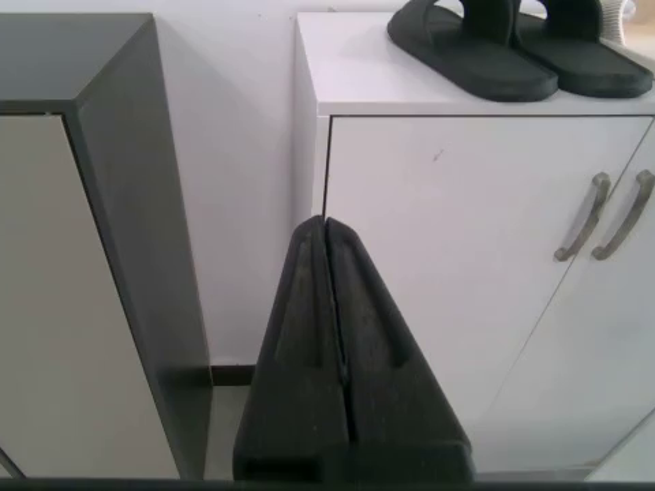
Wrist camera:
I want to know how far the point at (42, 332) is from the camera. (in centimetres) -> 39.3
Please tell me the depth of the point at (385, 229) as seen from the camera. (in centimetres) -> 38.0
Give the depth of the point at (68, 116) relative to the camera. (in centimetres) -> 28.8
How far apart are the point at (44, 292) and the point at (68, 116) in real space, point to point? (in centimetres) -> 16.5
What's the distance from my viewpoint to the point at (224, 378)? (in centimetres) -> 81.3
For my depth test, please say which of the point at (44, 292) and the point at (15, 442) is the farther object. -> point at (15, 442)
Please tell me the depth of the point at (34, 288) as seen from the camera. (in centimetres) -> 36.2
